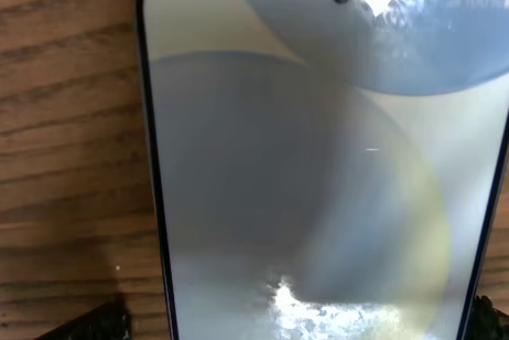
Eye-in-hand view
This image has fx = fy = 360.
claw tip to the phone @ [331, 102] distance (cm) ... 5.8
